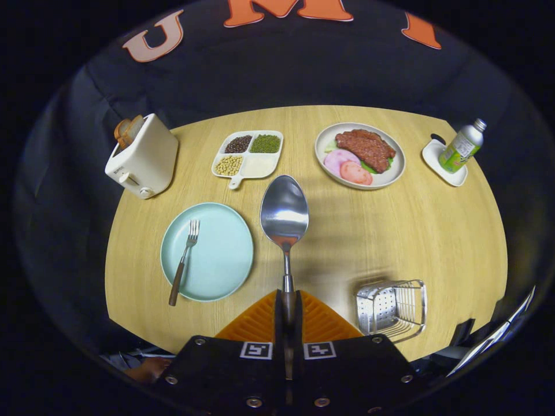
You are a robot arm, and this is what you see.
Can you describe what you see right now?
My gripper is holding a metal spoon over a wooden table set with a toaster, a blue plate with a fork, dishes of food, a bottle and a wire basket.
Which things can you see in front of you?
Spoon, fork, plates, toaster, food, divided dish, bottle, wire basket
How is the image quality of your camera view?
Fairly clear, with fisheye distortion and dark edges
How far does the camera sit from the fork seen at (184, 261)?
~331 millimetres
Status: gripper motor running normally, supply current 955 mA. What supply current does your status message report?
955 mA
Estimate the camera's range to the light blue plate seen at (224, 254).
~328 millimetres
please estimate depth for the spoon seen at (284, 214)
~157 millimetres
